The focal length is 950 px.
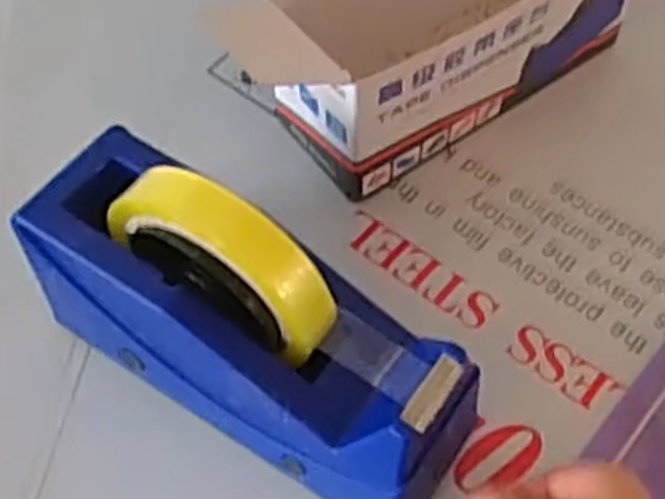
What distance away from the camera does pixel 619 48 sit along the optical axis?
0.589 metres

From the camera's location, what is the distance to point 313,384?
0.402m

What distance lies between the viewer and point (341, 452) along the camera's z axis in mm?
394

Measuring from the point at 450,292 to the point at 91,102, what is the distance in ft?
0.786

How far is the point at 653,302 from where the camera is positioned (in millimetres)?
492

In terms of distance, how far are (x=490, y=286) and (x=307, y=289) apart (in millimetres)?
150

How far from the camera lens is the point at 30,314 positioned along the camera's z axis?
503 mm

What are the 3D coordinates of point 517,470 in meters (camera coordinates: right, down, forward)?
(0.089, 0.105, 0.450)

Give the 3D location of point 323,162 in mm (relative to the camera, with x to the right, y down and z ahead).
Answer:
(-4, -49, 537)

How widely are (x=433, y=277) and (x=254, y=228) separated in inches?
6.13

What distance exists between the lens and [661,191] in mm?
528

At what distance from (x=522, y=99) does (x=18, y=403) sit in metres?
0.318

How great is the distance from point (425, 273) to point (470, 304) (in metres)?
0.030

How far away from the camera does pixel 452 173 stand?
0.539 meters

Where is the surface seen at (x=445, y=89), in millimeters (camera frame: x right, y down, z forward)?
(59, -83, 487)

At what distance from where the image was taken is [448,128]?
1.731 feet

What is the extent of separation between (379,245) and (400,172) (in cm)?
4.7

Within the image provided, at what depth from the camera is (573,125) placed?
1.831 ft
